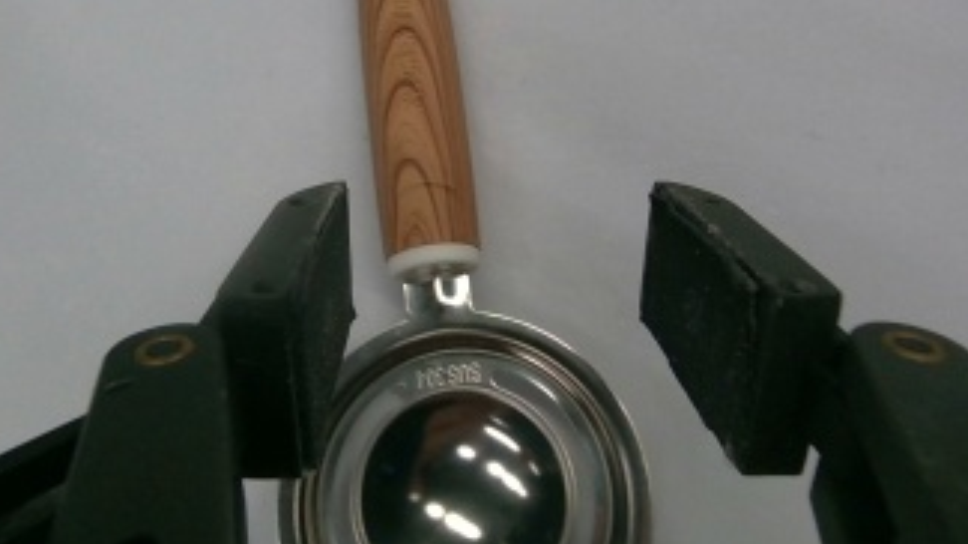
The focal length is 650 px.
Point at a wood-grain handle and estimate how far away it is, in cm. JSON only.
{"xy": [416, 79], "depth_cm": 15.0}
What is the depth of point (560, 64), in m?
0.172
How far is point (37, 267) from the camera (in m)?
0.161
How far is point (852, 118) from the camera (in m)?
0.164
